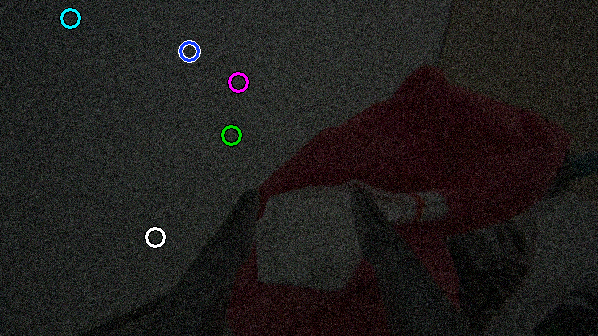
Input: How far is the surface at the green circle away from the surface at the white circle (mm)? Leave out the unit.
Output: 334
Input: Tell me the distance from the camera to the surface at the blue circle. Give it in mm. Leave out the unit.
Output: 508
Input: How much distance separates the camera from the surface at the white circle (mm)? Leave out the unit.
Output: 577
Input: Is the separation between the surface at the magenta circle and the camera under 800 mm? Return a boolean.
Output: true
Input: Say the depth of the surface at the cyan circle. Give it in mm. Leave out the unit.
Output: 362
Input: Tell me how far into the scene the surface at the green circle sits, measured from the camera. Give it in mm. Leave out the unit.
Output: 643
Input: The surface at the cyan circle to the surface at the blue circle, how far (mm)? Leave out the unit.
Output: 208
